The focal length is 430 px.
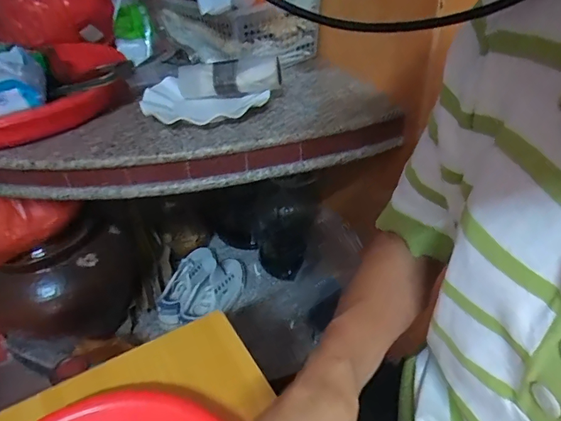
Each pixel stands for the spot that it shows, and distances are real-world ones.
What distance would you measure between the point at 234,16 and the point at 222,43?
0.069 metres

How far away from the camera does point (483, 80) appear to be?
0.262 meters

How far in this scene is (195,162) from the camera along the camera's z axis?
0.547m

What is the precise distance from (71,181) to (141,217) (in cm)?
35.1

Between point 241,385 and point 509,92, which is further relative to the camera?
point 241,385

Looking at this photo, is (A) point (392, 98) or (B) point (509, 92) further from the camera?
(A) point (392, 98)

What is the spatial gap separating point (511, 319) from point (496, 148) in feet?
0.320

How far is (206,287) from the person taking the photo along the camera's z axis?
0.969 metres

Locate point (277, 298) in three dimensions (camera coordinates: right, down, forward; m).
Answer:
(-0.006, 0.211, 1.018)

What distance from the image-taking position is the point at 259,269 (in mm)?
1061

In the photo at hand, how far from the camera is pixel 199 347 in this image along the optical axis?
0.406 m

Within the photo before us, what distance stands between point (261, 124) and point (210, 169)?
0.311 ft

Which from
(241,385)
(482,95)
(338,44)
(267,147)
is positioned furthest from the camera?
(338,44)

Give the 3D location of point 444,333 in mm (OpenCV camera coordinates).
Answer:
(111, 84, 290)

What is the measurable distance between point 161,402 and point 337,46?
62.6 centimetres

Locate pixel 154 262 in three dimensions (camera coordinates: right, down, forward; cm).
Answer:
(-30.3, 12.4, 102.4)

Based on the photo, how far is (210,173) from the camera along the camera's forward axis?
1.867 feet

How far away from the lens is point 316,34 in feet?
2.535

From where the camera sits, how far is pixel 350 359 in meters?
0.254

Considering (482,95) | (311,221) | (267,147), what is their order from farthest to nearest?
1. (311,221)
2. (267,147)
3. (482,95)

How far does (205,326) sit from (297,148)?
10.62 inches

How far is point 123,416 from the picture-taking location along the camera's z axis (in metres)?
0.340

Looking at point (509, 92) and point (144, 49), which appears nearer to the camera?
point (509, 92)
